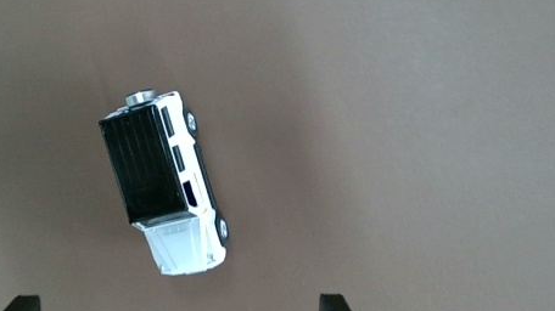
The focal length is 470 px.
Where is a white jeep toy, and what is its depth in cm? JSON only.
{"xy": [153, 151], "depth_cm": 30.1}
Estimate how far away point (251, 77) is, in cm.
32.9
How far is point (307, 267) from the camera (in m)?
0.333
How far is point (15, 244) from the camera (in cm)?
39.0
